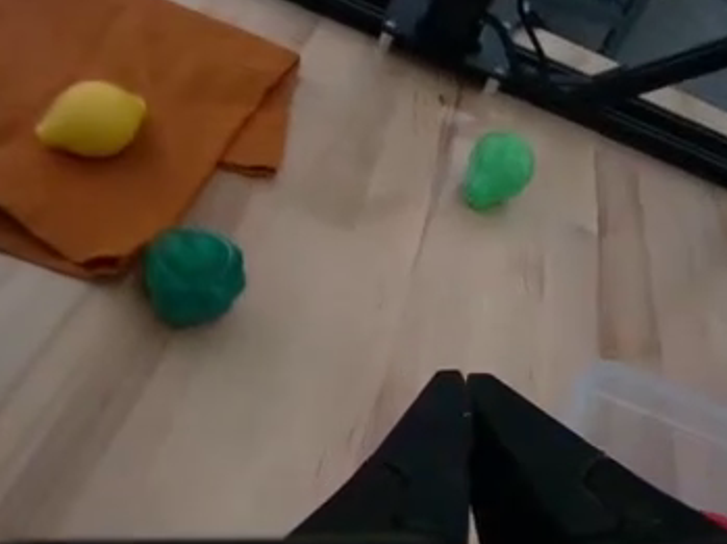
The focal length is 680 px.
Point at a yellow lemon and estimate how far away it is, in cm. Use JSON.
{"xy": [88, 128], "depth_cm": 38.3}
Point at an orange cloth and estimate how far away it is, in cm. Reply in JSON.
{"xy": [59, 26], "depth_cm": 46.6}
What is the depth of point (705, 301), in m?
0.530
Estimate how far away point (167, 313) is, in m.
0.340
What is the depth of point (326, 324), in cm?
38.5
